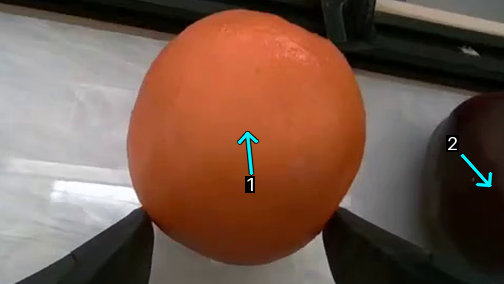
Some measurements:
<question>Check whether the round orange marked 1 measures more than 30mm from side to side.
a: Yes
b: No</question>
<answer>a</answer>
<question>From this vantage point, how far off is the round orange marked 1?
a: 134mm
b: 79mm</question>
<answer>b</answer>
